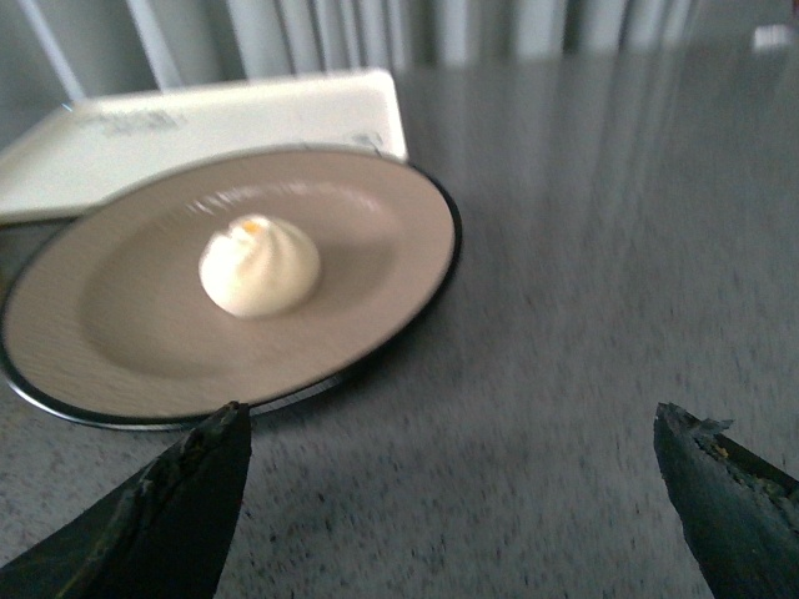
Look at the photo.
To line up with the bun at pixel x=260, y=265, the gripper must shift left.
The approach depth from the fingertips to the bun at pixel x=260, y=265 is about 13 centimetres.
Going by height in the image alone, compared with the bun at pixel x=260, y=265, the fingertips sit lower.
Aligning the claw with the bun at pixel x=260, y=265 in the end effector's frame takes 7 centimetres left and 3 centimetres down.
